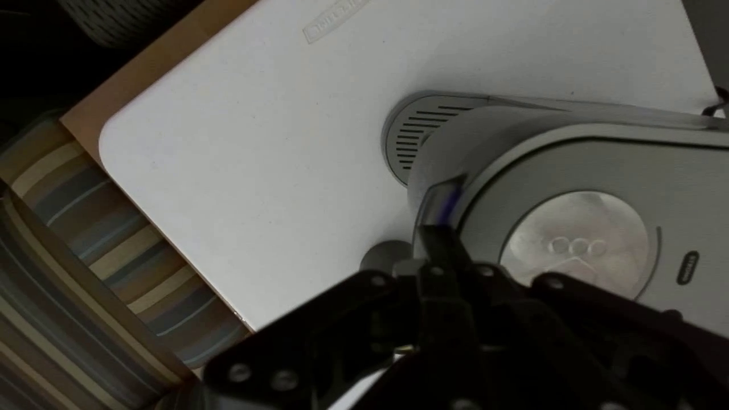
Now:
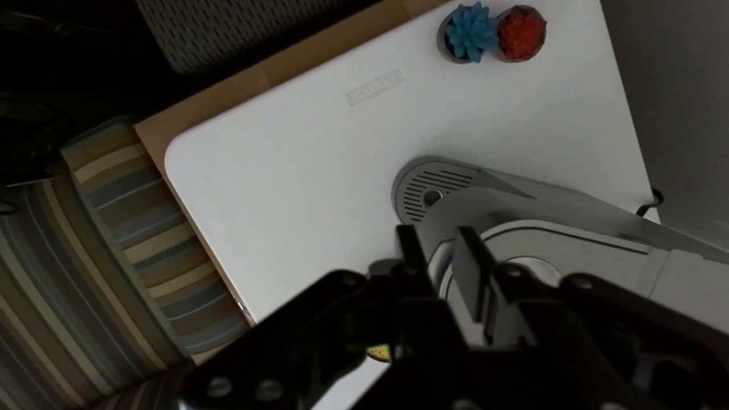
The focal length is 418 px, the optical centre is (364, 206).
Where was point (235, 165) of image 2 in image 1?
[185, 145]
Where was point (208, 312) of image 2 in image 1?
[199, 321]
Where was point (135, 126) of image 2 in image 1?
[61, 119]
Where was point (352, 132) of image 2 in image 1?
[319, 78]
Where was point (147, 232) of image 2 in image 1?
[108, 242]
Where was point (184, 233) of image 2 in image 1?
[151, 237]
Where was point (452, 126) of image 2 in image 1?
[444, 47]
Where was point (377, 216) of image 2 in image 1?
[370, 178]
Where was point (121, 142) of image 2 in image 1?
[53, 141]
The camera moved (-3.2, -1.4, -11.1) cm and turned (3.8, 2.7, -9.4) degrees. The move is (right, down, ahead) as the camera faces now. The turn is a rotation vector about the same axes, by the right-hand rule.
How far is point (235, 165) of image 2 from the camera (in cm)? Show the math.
Match in image 1: (185, 145)
Lens distortion: small
With the camera's turn undone = (185, 145) rotated by (-3.8, -2.7, 9.4) degrees = (174, 142)
Shift in x = 174 - 235 = -61 px
Pixels from centre = 174 - 364 = -190 px
Depth = (focal length · move right - pixels from centre · move ahead) / shift = (418 · (-3.2) - (-190) · (-11.1)) / (-61) = (-1337.6 - 2109) / (-61) = -3446.6 / (-61) = 56.5 cm
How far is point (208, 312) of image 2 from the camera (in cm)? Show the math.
Match in image 1: (199, 321)
Lens distortion: small
With the camera's turn undone = (199, 321) rotated by (-3.8, -2.7, 9.4) degrees = (153, 323)
Shift in x = 153 - 208 = -55 px
Pixels from centre = 153 - 364 = -211 px
Depth = (focal length · move right - pixels from centre · move ahead) / shift = (418 · (-3.2) - (-211) · (-11.1)) / (-55) = (-1337.6 - 2342.1) / (-55) = -3679.7 / (-55) = 66.9 cm
